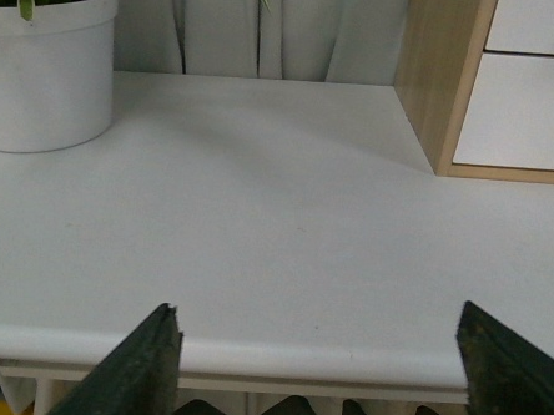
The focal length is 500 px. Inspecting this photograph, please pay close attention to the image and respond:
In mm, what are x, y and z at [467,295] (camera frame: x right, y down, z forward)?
(124, 58, 325)

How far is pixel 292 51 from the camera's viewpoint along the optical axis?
2.209ft

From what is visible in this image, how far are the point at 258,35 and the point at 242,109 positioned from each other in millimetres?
129

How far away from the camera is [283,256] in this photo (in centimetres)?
35.3

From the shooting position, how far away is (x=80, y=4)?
0.42m

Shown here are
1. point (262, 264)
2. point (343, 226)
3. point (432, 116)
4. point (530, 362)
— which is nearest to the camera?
point (530, 362)

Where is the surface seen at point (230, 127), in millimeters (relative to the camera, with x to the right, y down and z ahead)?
(-52, -87, 549)

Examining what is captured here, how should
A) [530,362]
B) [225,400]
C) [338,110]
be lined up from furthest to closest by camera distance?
[225,400], [338,110], [530,362]

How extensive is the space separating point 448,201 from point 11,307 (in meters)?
0.34

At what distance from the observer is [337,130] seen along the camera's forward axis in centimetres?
55.7

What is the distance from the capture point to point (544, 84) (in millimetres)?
409

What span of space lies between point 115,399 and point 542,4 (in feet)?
1.37

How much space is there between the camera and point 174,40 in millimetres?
670

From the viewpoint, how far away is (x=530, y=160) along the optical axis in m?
0.45

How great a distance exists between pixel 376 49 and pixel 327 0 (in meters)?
0.09

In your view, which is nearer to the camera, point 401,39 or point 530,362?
point 530,362

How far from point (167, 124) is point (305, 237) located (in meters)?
0.25

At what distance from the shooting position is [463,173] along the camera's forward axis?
46.0cm

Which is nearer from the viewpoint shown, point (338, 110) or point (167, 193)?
point (167, 193)

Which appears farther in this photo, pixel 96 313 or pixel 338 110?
pixel 338 110

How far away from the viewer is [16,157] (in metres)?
0.47

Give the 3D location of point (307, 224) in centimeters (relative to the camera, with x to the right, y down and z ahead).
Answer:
(2.4, 1.4, 39.0)

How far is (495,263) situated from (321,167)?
183mm
